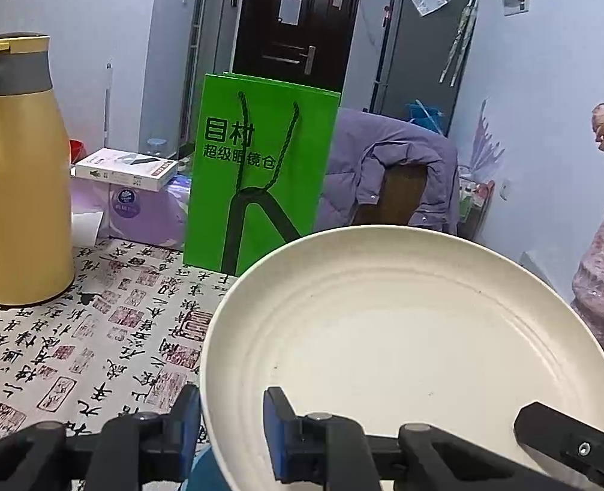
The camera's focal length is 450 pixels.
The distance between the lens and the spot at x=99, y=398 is 37.6 centimetres.
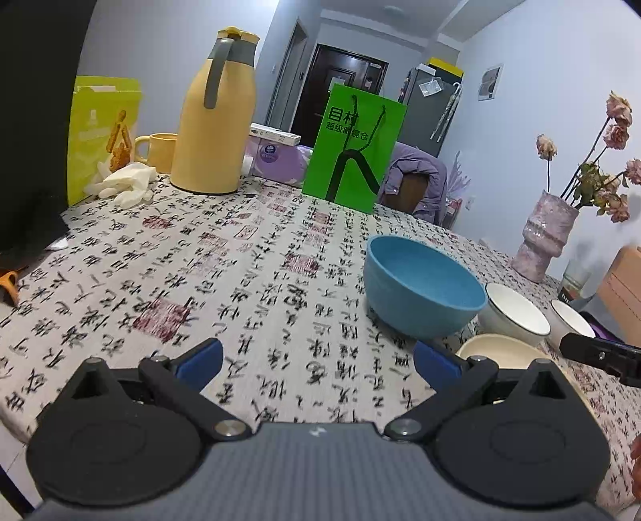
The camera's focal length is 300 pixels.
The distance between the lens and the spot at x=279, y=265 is 37.6 centimetres.
